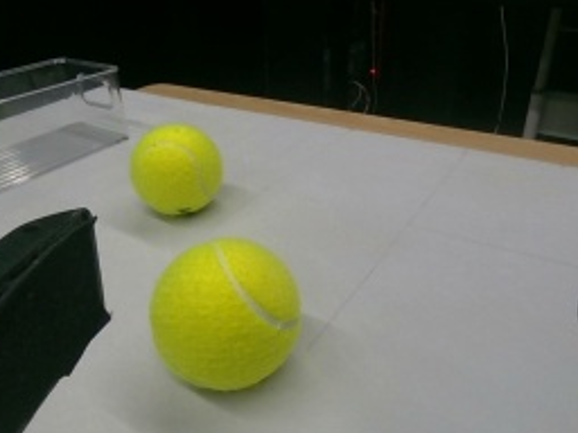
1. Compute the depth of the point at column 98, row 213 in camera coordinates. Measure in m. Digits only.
0.376
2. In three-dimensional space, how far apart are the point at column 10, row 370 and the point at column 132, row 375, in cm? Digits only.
18.4
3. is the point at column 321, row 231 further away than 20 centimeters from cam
Yes
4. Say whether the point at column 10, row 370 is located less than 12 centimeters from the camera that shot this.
Yes
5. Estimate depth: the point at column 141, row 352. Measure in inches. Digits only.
9.8
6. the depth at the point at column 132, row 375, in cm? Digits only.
23.6
